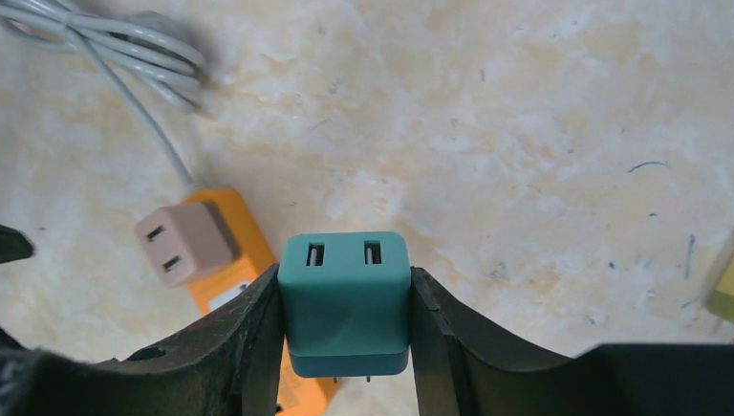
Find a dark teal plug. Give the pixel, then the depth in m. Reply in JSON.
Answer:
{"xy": [344, 299], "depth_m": 0.124}

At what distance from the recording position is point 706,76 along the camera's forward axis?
220 millimetres

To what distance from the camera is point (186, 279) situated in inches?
8.39

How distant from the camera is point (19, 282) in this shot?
1.092 feet

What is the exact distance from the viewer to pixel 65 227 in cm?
31.9

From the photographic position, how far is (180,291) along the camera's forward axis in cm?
29.9

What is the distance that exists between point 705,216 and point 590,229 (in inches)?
2.28

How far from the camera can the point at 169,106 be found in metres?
0.292

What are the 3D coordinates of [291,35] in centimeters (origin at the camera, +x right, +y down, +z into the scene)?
(-4.9, -11.2, 27.0)

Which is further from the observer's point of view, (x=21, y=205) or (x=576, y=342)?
(x=21, y=205)

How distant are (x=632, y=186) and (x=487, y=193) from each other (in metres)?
0.078

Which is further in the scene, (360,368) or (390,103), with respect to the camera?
(390,103)

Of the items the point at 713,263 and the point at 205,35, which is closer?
the point at 713,263

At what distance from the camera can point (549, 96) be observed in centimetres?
23.7

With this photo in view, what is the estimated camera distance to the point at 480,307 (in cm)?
25.2

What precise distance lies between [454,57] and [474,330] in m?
0.200

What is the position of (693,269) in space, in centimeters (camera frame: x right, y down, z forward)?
(17.9, 3.4, 22.5)

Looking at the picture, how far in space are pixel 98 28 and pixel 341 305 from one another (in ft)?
0.826
